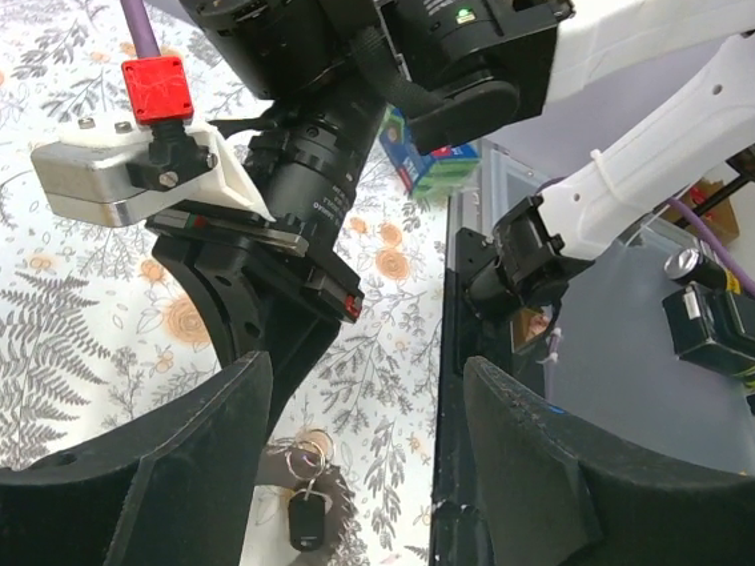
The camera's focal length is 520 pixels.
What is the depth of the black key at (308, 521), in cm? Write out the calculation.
Actual span ~ 2.5 cm
Opposite edges: (289, 521), (324, 521)
Span in the image = 324 - 289 = 35 px
Depth = focal length * actual span / span in the image = 520 * 2.5 / 35 = 37.1 cm
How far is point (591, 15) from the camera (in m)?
0.232
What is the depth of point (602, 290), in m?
0.705
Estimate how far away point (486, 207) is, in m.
0.683
